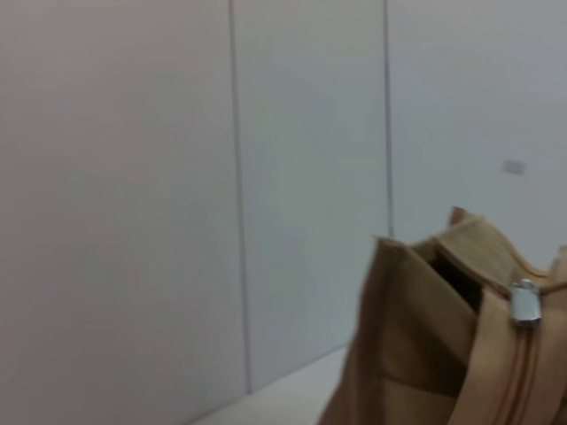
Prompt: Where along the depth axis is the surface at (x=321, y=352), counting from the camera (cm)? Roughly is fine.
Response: ~75 cm

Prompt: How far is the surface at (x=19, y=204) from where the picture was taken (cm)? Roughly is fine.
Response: ~40 cm

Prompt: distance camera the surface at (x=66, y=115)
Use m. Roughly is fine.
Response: ~0.43 m

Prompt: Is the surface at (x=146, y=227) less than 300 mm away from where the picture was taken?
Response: no

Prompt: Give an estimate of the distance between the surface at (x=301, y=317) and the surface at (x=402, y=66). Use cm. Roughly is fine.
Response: ~47 cm

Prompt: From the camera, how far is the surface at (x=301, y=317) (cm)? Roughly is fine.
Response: ~71 cm

